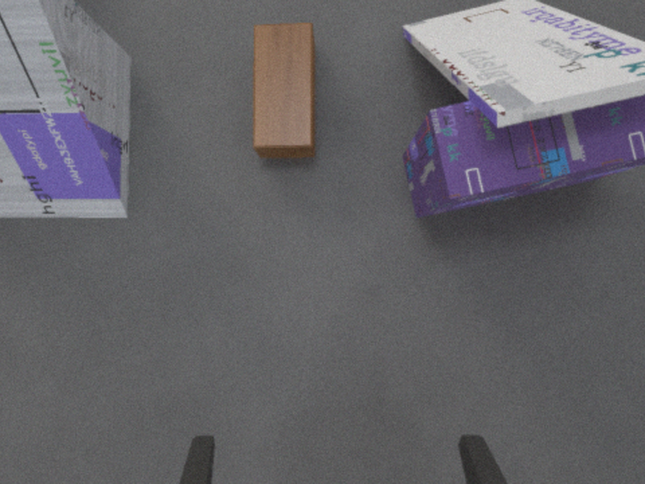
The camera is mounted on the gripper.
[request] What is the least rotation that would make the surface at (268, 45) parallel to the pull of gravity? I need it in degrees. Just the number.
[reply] 90
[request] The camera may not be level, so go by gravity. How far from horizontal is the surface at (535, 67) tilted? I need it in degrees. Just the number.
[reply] 54
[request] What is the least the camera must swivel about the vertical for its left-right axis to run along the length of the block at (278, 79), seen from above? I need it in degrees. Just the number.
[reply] 90
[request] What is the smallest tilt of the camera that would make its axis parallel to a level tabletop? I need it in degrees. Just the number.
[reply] 87
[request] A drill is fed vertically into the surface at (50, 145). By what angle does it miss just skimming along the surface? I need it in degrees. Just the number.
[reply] 41
